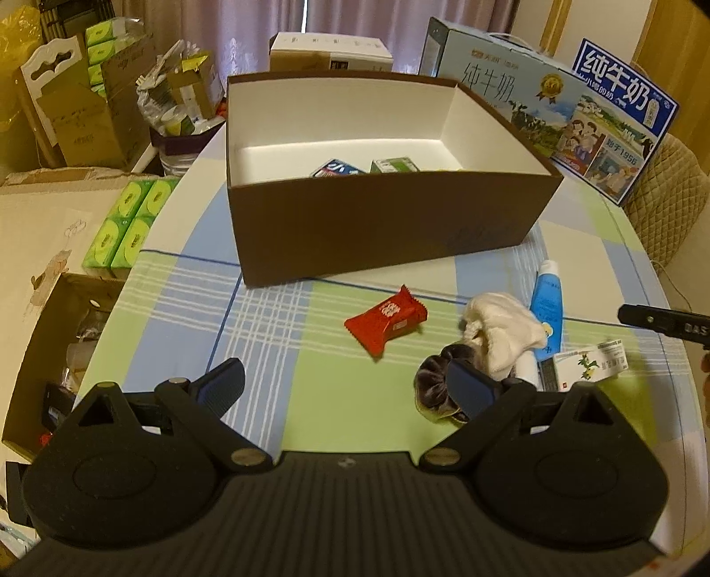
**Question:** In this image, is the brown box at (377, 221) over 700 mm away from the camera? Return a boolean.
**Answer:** False

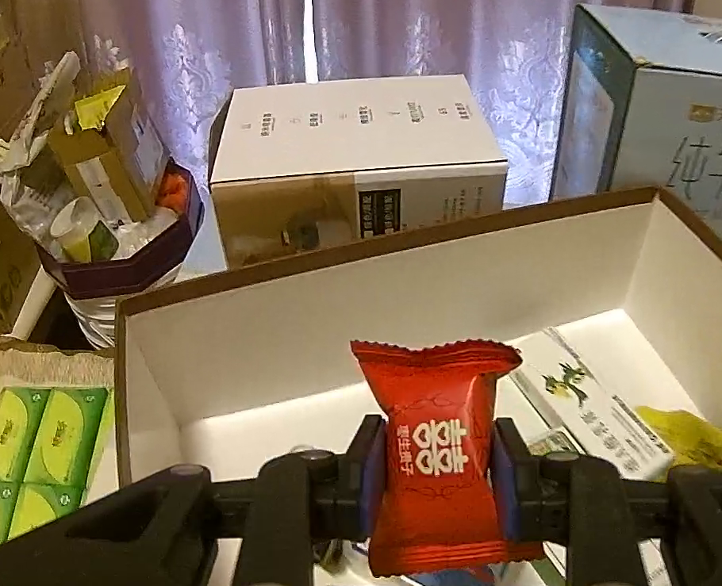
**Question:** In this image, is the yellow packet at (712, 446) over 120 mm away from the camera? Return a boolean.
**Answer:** True

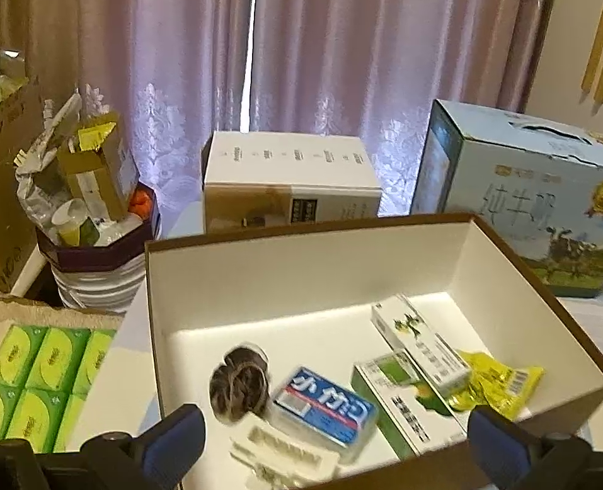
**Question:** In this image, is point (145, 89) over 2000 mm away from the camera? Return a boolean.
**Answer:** False

